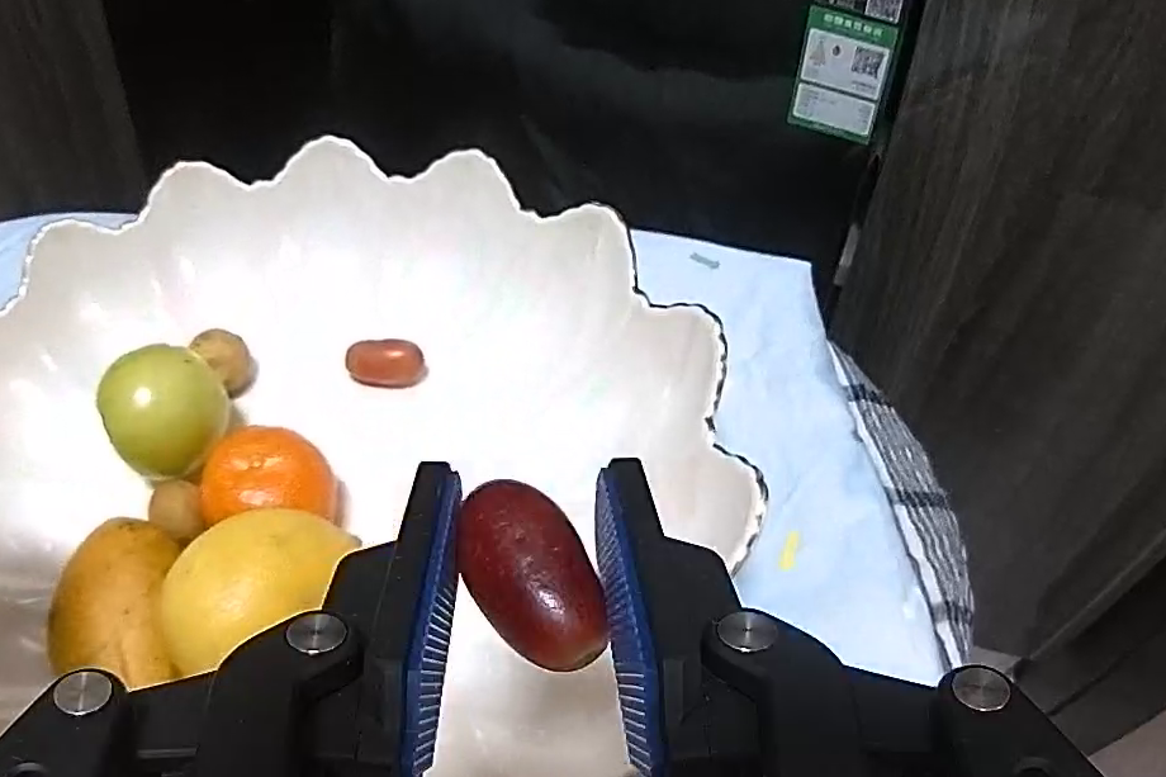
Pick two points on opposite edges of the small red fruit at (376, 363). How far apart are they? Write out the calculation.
Physical size ~ 3.2 cm
Opposite edges: (345, 363), (426, 363)
Apparent size = 426 - 345 = 81 px
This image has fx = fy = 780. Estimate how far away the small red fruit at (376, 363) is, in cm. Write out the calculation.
Distance from the camera = focal length * physical size / apparent size = 780 * 3.2 / 81 = 30.8 cm
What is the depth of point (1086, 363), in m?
0.37
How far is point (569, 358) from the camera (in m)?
0.28
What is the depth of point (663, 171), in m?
0.44
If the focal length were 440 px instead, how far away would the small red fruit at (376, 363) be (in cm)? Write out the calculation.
Distance from the camera = focal length * physical size / apparent size = 440 * 3.2 / 81 = 17.4 cm
